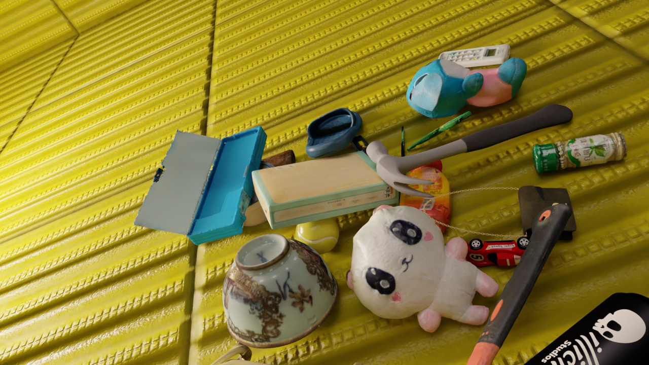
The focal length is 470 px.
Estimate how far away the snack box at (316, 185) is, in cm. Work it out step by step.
Edge pixels: (258, 201), (379, 176)
Physical span ~ 19.0 cm
Apparent span = sqrt((379 - 258)**2 + (201 - 176)**2) = 124 px
Depth = focal length * physical span / apparent span = 470 * 19.0 / 124 = 72.0 cm
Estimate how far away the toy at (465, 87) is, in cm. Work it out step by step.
Edge pixels: (407, 89), (520, 86)
Physical span ~ 19.2 cm
Apparent span = sqrt((520 - 407)**2 + (89 - 86)**2) = 113 px
Depth = focal length * physical span / apparent span = 470 * 19.2 / 113 = 79.9 cm
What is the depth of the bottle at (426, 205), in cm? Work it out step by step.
Edge pixels: (439, 160), (440, 222)
Physical span ~ 9.0 cm
Apparent span = sqrt((440 - 439)**2 + (222 - 160)**2) = 62 px
Depth = focal length * physical span / apparent span = 470 * 9.0 / 62 = 68.2 cm
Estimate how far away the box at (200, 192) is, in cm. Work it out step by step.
Edge pixels: (233, 134), (198, 244)
Physical span ~ 19.9 cm
Apparent span = sqrt((233 - 198)**2 + (244 - 134)**2) = 115 px
Depth = focal length * physical span / apparent span = 470 * 19.9 / 115 = 81.3 cm
